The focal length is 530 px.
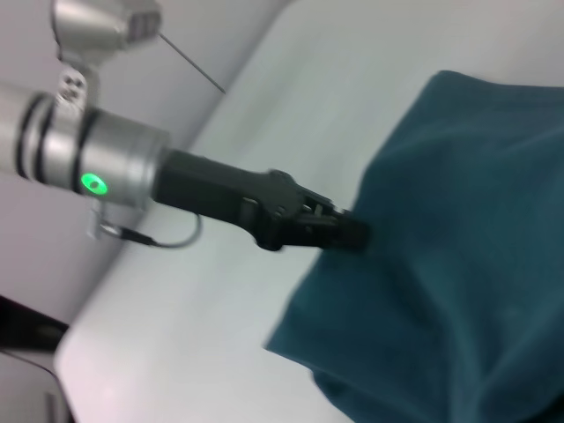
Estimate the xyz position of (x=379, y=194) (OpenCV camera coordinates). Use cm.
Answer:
(7.4, -1.6, 42.8)

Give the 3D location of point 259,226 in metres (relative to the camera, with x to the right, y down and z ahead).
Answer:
(-0.019, 0.008, 0.364)

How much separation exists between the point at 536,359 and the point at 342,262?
167 mm

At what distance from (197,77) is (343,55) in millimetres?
246

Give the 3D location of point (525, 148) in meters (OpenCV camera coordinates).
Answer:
(0.158, -0.043, 0.357)

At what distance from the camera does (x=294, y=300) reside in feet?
1.433

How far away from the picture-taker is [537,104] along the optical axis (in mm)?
375

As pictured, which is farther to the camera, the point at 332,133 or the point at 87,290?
the point at 87,290

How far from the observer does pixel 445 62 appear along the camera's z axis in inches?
18.39

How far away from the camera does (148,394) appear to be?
525mm

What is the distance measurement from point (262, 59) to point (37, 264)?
405mm

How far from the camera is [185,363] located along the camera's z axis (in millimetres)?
508

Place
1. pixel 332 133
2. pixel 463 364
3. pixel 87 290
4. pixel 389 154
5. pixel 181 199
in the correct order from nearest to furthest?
pixel 463 364, pixel 181 199, pixel 389 154, pixel 332 133, pixel 87 290

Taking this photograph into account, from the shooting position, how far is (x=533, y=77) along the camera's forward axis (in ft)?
1.284

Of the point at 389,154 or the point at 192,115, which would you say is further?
the point at 192,115

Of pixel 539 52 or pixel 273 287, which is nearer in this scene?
pixel 539 52

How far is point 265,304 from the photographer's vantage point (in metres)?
0.469

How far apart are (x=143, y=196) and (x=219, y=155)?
0.317 meters

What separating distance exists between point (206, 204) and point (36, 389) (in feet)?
5.115

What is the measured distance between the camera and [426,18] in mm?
519

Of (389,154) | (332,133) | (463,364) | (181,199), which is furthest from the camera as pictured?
(332,133)

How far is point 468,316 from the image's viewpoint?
32.7 cm

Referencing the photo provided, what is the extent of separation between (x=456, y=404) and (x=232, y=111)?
1.649ft
